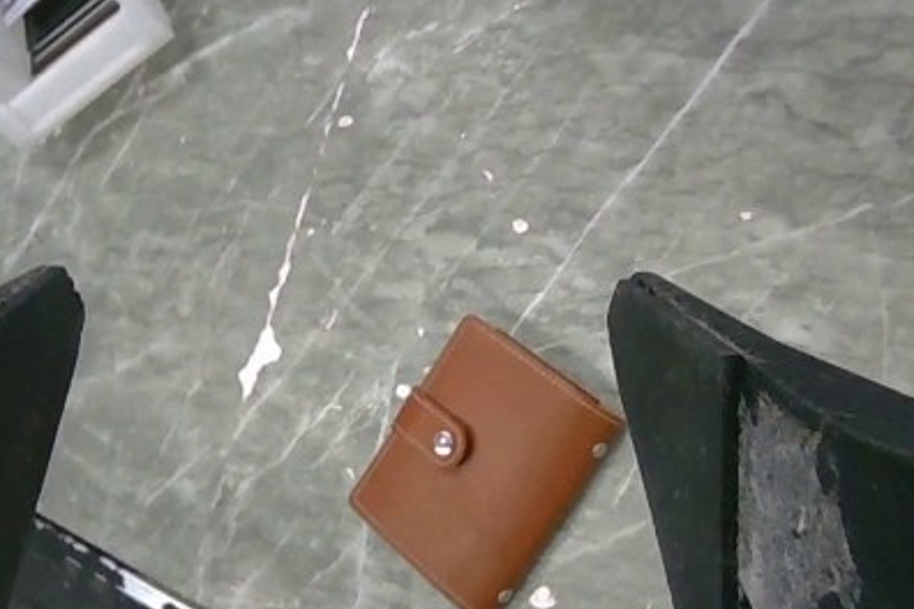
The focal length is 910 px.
- Looking at the brown cover near column 469, row 513, how wide is it? Round it.
- 0.08 m
- From the camera, how far is the brown cover near column 469, row 513? Round it.
- 0.38 m
